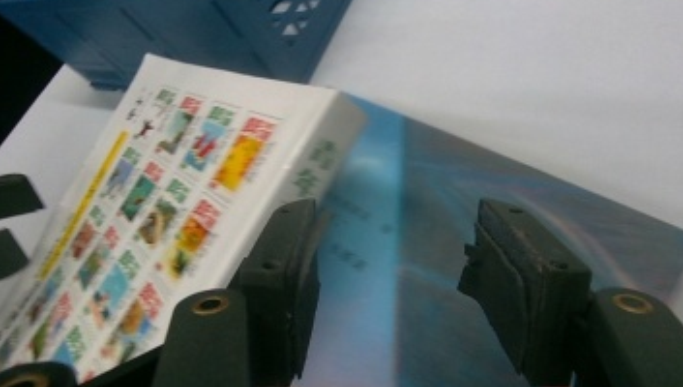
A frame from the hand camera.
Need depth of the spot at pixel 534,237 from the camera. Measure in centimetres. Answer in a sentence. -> In camera coordinates, the spot at pixel 534,237 has a depth of 7.8 centimetres.
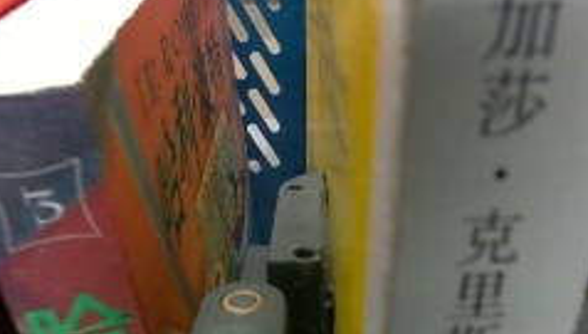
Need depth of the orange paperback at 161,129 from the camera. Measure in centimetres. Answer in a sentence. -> In camera coordinates, the orange paperback at 161,129 has a depth of 9.8 centimetres.
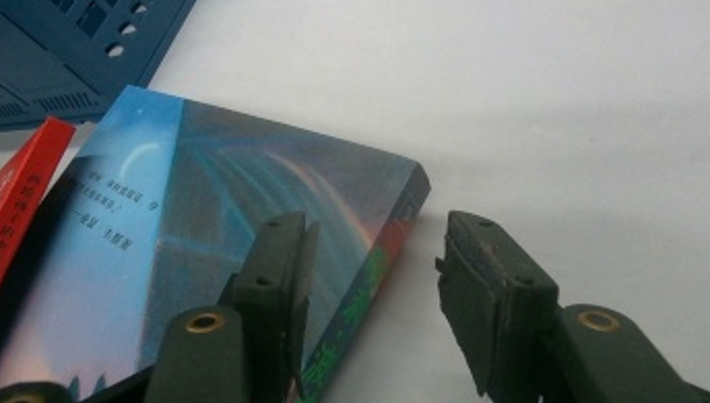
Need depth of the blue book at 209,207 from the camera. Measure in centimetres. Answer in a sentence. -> In camera coordinates, the blue book at 209,207 has a depth of 15.9 centimetres.
